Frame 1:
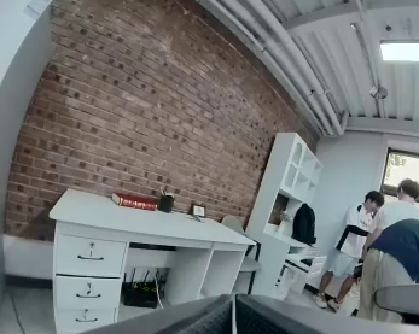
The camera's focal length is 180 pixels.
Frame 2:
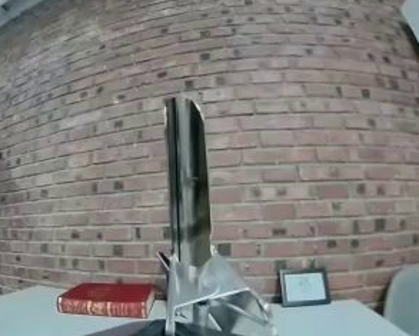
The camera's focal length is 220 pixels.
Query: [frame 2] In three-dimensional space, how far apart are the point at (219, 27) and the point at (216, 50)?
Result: The distance is about 12 cm.
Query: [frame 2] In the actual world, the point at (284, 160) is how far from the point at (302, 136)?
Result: Somewhere around 10 cm.
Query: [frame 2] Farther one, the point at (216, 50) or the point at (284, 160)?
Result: The point at (216, 50).
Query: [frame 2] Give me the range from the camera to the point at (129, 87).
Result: Its depth is about 79 cm.
